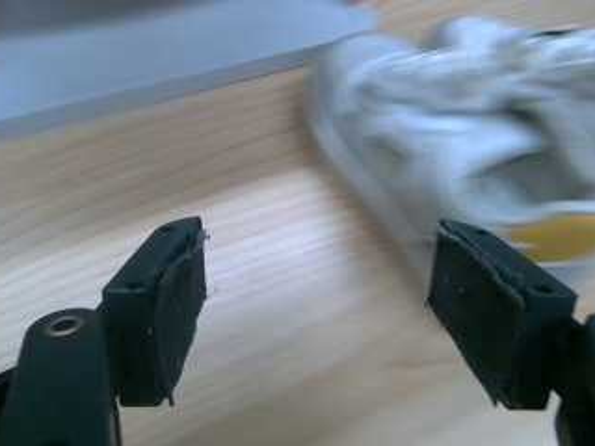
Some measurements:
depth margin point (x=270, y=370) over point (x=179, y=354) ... 80 mm.
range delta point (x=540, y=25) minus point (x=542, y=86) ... 137 mm.
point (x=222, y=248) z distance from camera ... 178 mm.
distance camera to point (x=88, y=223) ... 175 mm.
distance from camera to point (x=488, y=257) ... 79 mm.
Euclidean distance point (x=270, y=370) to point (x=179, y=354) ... 87 mm.
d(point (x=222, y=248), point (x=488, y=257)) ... 121 mm.
